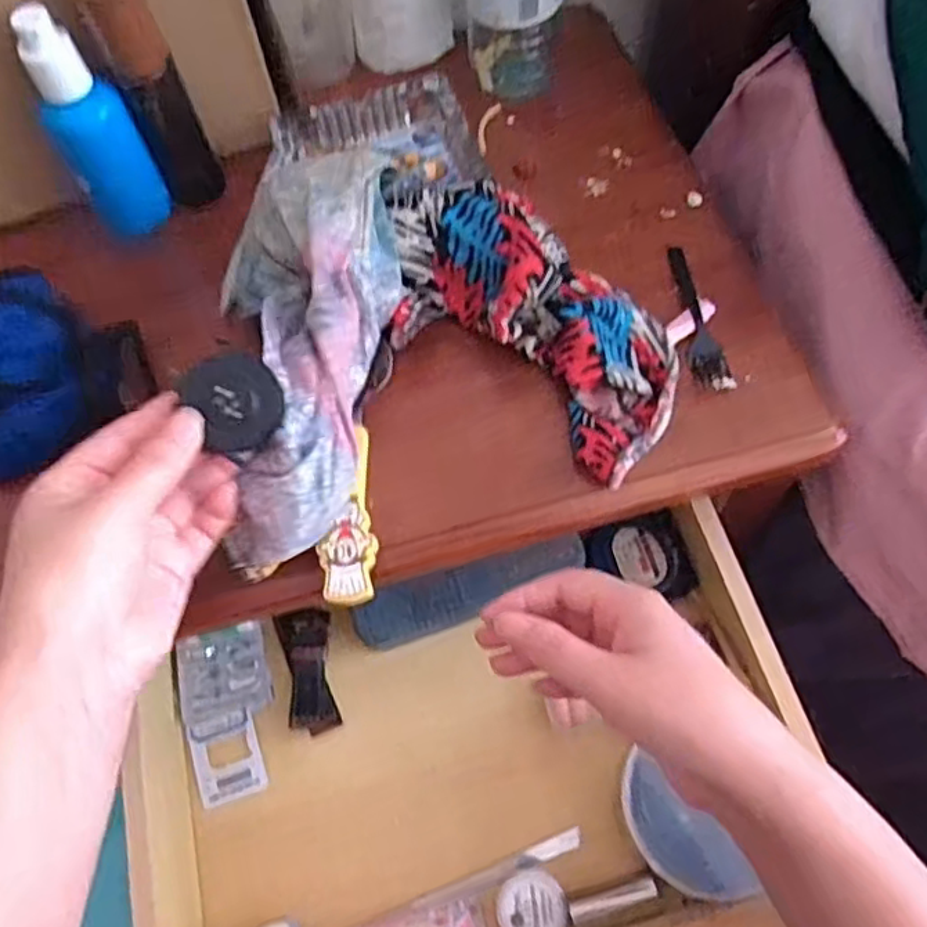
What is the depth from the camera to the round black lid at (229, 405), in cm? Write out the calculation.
Edges: (210, 357), (261, 450)
Physical span across the line of sight ≈ 4.7 cm
Apparent span = √((261 − 210)² + (450 − 357)²) = 106 px
Focal length ≈ 780 px
Depth = focal length × physical span ÷ apparent span = 780 × 4.7 ÷ 106 = 34.6 cm
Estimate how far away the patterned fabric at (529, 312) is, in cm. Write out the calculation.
Edges: (381, 189), (676, 386)
Physical span across the line of sight ≈ 19.7 cm
Apparent span = √((676 − 381)² + (386 − 189)²) = 355 px
Depth = focal length × physical span ÷ apparent span = 780 × 19.7 ÷ 355 = 43.3 cm
